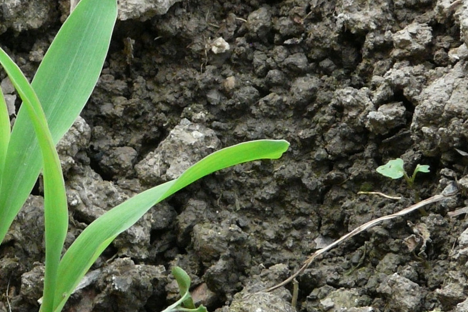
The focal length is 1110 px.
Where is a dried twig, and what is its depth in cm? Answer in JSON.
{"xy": [358, 232], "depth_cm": 30.8}
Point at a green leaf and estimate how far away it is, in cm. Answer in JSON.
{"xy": [47, 171], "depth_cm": 25.5}
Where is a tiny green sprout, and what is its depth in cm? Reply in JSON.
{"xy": [176, 307], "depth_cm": 30.2}
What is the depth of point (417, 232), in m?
0.300
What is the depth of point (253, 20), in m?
0.352
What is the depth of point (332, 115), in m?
0.333
